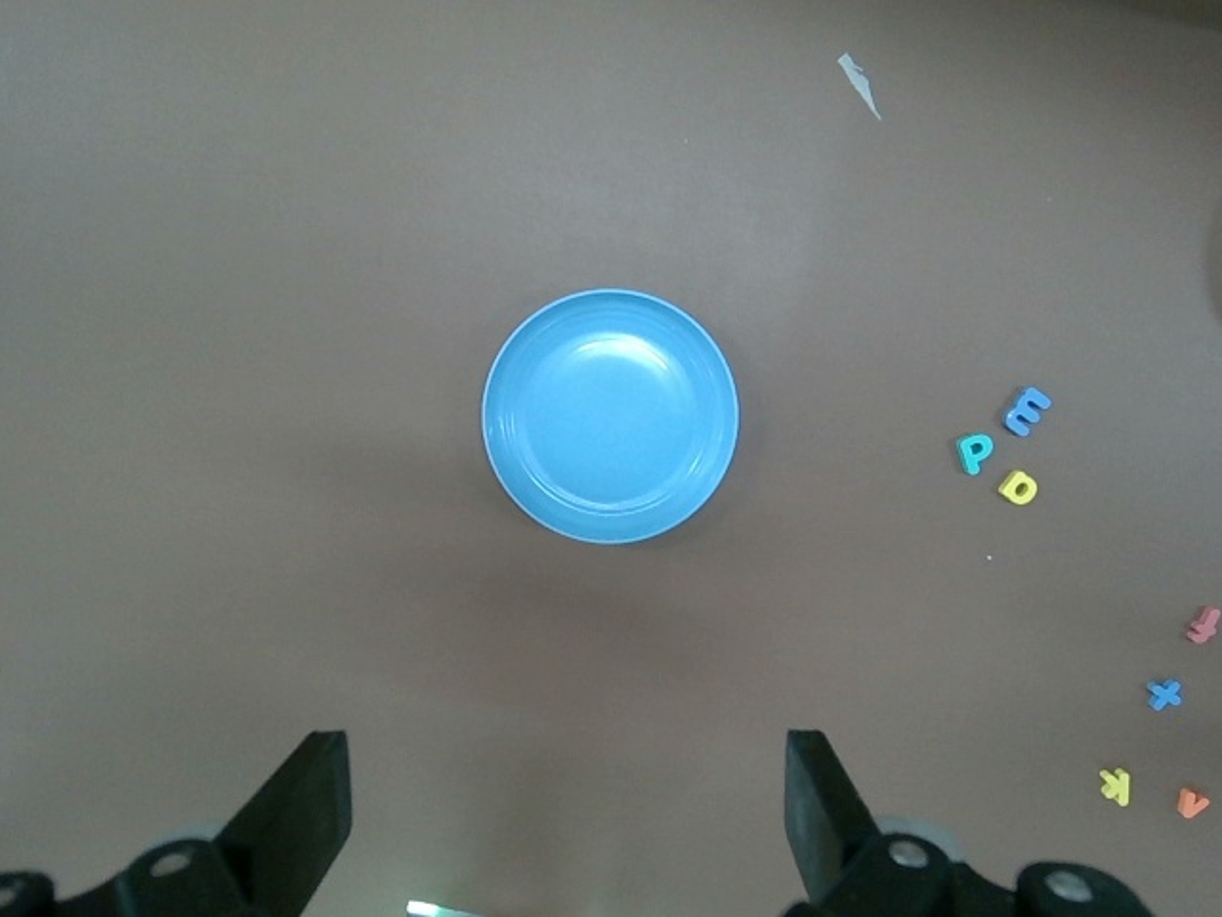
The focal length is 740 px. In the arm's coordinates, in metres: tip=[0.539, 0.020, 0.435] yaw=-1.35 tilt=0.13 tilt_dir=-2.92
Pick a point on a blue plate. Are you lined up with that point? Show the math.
Blue plate: pixel (608, 396)
Where the gripper would land: (604, 428)
Gap right in the image: about 0.004 m
Gap up in the image: about 0.026 m
Image right, in the arm's axes = (cos(yaw), sin(yaw)) = (cos(-1.35), sin(-1.35)) = (0.219, -0.976)
Image up, in the arm's axes = (-sin(yaw), cos(yaw)) = (0.976, 0.219)
Move = gap right * image right + gap up * image up = 0.004 * (0.219, -0.976) + 0.026 * (0.976, 0.219) = (0.026, 0.002) m
New position = tip + move = (0.539, 0.020) + (0.026, 0.002) = (0.565, 0.022) m
Length of the move = sqrt(0.026^2 + 0.002^2) = 0.026 m
Lined up (within 0.02 m)? 0.026 >= 0.02, so no
